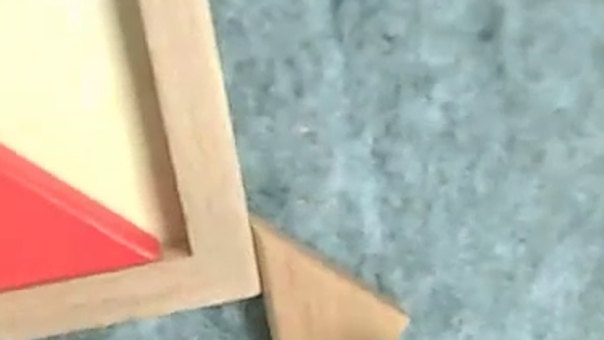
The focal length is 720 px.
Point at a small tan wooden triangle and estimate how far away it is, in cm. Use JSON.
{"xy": [329, 319], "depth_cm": 12.8}
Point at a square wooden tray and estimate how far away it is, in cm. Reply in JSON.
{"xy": [189, 160], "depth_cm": 11.5}
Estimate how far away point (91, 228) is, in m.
0.12
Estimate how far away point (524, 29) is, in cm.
12.1
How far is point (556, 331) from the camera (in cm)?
14.2
